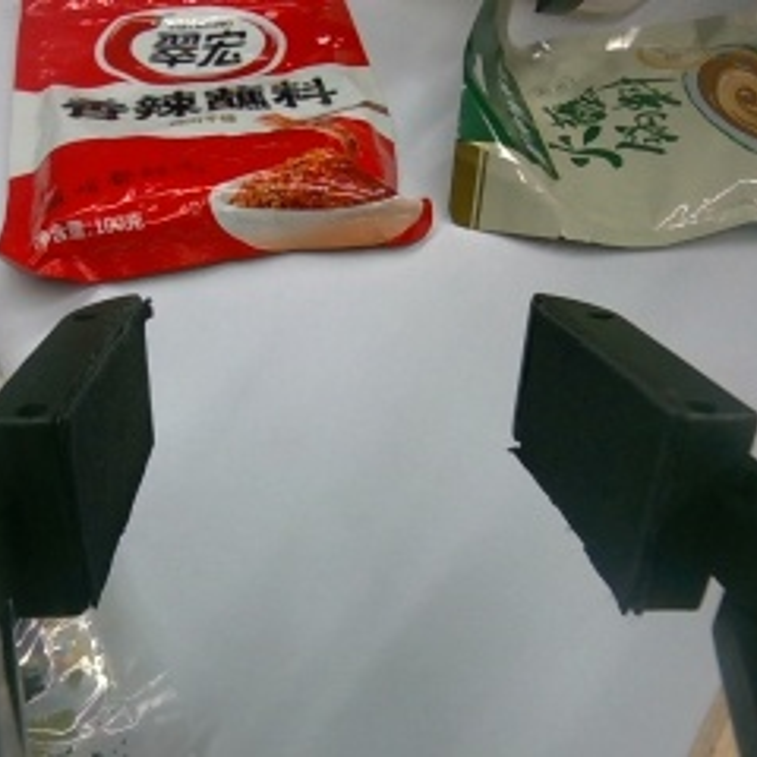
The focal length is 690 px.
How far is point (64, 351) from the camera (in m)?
0.09
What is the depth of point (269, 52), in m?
0.31
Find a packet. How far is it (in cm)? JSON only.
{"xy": [203, 149], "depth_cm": 24.6}
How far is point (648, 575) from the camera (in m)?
0.08
